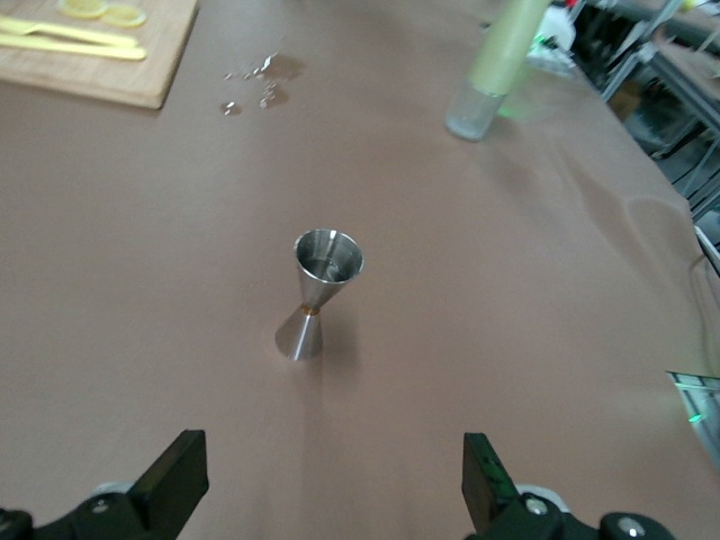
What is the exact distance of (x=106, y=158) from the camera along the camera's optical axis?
45.0 cm

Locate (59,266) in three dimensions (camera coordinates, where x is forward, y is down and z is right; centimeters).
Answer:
(35.7, -0.7, -25.2)

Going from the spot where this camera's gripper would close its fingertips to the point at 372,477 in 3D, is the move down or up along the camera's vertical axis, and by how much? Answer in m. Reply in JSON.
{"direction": "down", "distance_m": 0.089}

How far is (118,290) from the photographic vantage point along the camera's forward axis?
0.36m

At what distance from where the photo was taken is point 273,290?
405 millimetres

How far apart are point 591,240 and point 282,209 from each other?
0.44 m

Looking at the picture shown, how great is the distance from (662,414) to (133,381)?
50.0 centimetres

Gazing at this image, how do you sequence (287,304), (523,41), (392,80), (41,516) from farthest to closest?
1. (392,80)
2. (523,41)
3. (287,304)
4. (41,516)

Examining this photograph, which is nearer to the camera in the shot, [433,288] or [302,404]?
[302,404]

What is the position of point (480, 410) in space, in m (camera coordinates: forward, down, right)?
(0.388, 0.121, 0.104)

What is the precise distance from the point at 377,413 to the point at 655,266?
1.672 feet

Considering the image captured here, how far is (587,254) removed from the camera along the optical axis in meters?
0.60

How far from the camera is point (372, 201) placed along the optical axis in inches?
20.98

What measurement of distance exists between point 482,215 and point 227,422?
0.41 m

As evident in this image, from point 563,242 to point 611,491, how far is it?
0.33 metres

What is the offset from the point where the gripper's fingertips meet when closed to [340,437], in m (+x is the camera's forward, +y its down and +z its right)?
(0.171, 0.063, -0.008)

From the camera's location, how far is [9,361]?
300 millimetres

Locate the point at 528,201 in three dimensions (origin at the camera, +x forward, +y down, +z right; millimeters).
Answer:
(639, -107, 241)

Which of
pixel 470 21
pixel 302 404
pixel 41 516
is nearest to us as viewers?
pixel 41 516

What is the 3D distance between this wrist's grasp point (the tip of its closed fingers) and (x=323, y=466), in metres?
0.17

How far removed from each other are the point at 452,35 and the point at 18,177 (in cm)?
94.2

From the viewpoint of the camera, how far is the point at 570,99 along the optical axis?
97.7 centimetres

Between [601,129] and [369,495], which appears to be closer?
[369,495]

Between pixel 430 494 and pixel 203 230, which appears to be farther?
pixel 203 230

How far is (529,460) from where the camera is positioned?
0.37 meters

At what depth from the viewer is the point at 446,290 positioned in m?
0.47

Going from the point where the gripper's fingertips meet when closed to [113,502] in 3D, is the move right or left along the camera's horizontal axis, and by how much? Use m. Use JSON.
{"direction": "left", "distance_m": 0.051}
